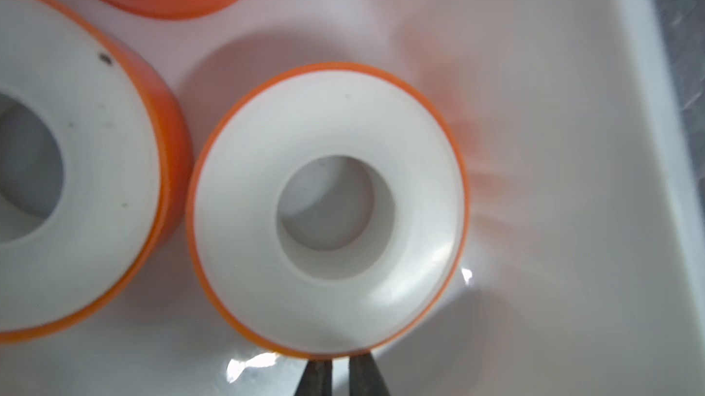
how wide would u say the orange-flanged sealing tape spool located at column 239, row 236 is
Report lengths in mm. 67 mm
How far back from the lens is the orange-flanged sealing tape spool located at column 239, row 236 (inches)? 2.9 in
